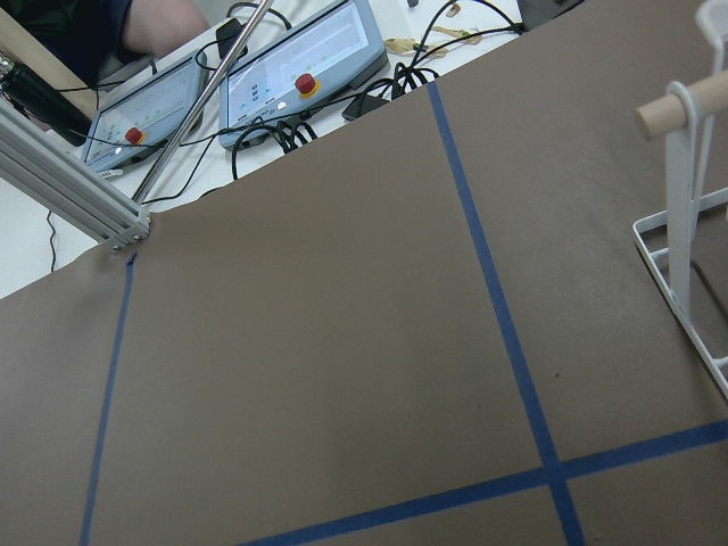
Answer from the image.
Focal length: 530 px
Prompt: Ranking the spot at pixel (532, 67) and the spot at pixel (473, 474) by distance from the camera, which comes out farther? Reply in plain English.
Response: Depth comparison of the spot at pixel (532, 67) and the spot at pixel (473, 474): the farther is the spot at pixel (532, 67).

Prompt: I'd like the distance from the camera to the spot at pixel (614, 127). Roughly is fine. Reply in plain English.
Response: The range from the camera to the spot at pixel (614, 127) is 41 cm.

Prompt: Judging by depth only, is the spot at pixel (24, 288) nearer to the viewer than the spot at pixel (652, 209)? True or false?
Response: False.

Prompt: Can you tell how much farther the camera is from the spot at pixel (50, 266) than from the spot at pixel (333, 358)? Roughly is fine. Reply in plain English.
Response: Measured from the camera, the spot at pixel (50, 266) sits behind the spot at pixel (333, 358) by 53 cm.

